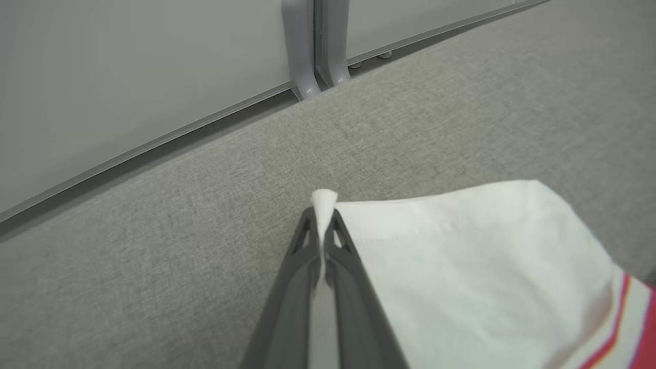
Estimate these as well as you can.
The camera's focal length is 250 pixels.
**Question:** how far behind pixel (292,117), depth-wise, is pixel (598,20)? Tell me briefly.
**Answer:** Just about 5.4 centimetres.

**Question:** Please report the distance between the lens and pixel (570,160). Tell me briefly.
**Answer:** It's about 13.9 centimetres away.

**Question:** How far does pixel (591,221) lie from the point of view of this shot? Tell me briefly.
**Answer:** 12.4 centimetres or so.

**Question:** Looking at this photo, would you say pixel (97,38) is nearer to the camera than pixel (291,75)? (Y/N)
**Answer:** Y

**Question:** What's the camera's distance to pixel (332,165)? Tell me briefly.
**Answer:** It's about 13.7 centimetres away.

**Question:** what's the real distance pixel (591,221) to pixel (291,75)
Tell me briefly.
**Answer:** I get 46.3 centimetres.

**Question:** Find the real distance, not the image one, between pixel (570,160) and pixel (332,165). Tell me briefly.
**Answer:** It's about 13.7 centimetres.

